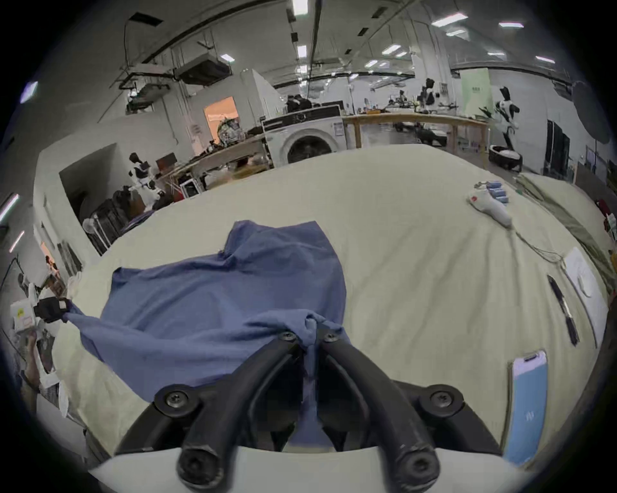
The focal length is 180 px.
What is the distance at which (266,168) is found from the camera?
5.385ft

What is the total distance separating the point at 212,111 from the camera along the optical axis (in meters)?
4.518

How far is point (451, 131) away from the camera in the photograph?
2729 millimetres

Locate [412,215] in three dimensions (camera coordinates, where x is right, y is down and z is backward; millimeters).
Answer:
(210, -63, -327)

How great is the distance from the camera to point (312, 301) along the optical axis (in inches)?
8.77

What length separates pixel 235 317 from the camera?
0.766 feet

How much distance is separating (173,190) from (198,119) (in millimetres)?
3156

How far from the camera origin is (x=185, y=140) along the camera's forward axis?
4343mm

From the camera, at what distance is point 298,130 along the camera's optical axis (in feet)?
3.863

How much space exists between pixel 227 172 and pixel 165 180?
2.988 metres

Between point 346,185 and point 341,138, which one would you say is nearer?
point 346,185

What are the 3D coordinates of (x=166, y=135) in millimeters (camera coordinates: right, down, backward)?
(-4561, -3578, -3970)

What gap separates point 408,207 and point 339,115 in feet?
3.822

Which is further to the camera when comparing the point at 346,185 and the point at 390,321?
the point at 346,185

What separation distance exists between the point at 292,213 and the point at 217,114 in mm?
6805

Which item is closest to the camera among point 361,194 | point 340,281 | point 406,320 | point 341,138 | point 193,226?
point 406,320

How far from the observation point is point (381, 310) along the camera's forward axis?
20.2cm

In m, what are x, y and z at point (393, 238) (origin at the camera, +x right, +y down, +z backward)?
(0.146, -0.015, -0.292)

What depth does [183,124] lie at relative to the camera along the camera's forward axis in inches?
158.97

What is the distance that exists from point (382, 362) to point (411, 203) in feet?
1.096

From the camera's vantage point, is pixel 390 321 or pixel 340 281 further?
pixel 340 281

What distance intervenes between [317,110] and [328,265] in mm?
1315

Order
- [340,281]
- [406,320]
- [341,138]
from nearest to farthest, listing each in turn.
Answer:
[406,320] < [340,281] < [341,138]
